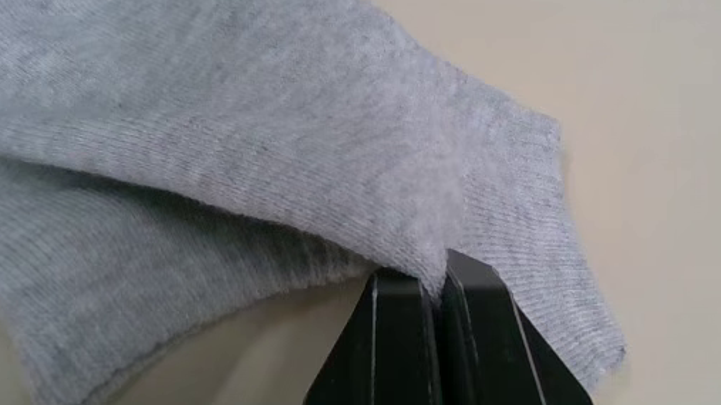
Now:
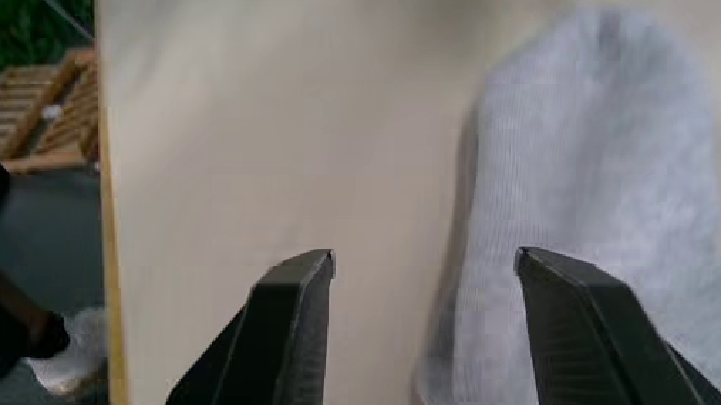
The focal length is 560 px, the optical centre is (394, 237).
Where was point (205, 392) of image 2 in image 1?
on the gripper
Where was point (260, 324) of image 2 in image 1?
on the gripper
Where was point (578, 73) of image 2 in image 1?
out of view
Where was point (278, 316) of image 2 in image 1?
on the gripper
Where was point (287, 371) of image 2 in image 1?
on the gripper
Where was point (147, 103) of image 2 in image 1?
out of view
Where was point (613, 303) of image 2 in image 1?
on the gripper
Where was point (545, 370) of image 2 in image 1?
on the gripper
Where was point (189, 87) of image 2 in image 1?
out of view
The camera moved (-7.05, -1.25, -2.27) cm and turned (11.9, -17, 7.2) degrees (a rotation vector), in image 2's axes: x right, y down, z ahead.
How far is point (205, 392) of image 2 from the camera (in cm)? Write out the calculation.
Match in image 1: it moves with the camera, so can't triangulate
Depth ≈ 6.4 cm
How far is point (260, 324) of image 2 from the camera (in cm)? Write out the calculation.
Match in image 1: it moves with the camera, so can't triangulate
Depth ≈ 7.0 cm
